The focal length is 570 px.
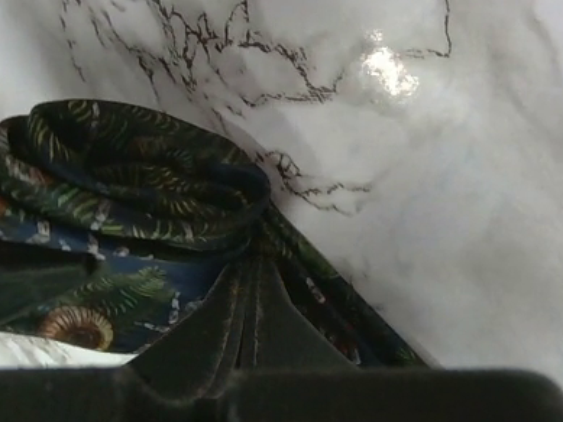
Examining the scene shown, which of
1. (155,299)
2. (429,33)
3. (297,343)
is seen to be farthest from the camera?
(155,299)

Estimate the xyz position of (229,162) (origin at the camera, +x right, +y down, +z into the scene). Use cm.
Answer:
(-1.2, -1.1, 12.9)

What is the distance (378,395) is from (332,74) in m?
0.102

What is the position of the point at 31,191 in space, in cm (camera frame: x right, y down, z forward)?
(-4.6, -0.4, 10.4)

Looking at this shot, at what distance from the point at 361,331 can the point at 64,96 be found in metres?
0.109

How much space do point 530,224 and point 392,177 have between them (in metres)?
0.031

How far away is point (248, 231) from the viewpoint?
0.133 m

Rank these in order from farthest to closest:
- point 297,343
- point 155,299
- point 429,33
point 155,299 > point 429,33 > point 297,343

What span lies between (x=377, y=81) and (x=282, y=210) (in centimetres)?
4.2

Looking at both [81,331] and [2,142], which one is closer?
[2,142]

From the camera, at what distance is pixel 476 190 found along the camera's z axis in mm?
122

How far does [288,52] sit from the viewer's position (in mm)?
129

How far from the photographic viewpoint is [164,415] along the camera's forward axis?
0.140 feet

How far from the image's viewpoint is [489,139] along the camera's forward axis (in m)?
0.116

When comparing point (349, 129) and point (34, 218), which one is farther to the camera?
point (349, 129)

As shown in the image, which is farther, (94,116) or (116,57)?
(116,57)

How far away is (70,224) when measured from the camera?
109mm

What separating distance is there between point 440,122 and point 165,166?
6.0 centimetres

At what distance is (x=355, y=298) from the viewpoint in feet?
0.477

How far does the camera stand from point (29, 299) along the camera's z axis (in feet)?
0.402

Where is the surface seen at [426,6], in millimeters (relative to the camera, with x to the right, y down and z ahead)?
(29, -41, 112)

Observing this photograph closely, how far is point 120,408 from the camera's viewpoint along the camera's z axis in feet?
0.124

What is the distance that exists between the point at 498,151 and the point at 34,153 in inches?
3.61
